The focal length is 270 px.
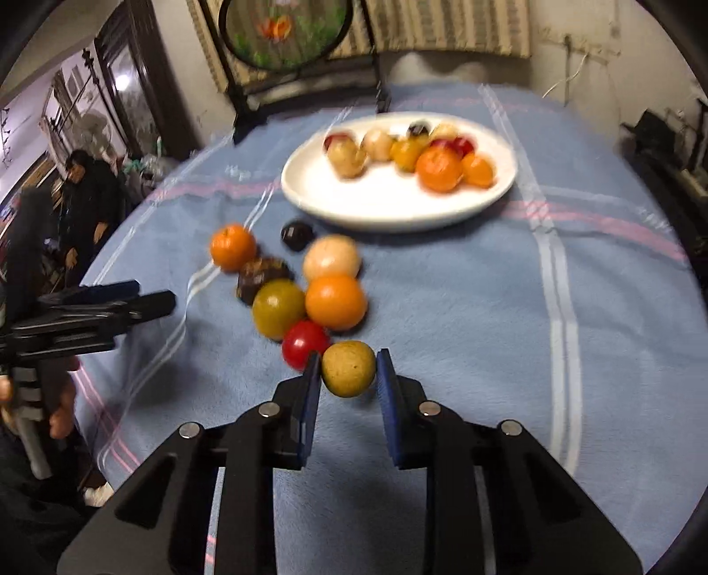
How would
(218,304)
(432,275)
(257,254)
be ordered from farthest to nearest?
(257,254) > (218,304) > (432,275)

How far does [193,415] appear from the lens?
0.16 metres

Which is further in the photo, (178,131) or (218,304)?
(178,131)

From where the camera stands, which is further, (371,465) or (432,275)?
(432,275)

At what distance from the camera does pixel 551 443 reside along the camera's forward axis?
104mm

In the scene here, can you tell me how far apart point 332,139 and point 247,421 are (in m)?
0.32

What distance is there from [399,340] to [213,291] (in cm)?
17.9

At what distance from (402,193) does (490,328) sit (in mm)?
166

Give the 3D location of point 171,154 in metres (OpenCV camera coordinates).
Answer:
(-1.092, -0.823, 1.247)

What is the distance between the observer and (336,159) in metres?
0.28

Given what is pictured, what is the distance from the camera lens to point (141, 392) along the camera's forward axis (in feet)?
0.59

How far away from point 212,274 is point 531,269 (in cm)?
29.0

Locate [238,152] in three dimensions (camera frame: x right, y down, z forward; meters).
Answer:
(-0.229, -0.279, 0.473)

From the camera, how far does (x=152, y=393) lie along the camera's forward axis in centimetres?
17.7

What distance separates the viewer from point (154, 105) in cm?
98.6

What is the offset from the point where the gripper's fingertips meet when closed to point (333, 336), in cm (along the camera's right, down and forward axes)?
(-1.3, -0.4, 5.5)

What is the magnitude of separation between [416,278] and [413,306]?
0.084ft

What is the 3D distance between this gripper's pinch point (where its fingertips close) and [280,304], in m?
0.07

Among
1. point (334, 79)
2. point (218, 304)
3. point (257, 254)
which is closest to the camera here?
point (218, 304)

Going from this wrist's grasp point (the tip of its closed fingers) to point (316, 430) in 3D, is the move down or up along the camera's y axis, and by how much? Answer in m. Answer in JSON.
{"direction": "down", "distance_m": 0.048}

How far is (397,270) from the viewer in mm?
208

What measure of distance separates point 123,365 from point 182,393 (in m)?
0.11

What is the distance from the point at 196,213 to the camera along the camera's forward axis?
1.106 feet

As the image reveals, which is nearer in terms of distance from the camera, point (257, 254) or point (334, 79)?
point (257, 254)

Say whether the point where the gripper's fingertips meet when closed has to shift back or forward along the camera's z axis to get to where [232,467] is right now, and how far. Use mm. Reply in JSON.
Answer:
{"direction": "back", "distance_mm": 79}

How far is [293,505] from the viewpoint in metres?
0.12

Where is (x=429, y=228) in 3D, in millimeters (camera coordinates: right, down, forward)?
(69, -53, 226)
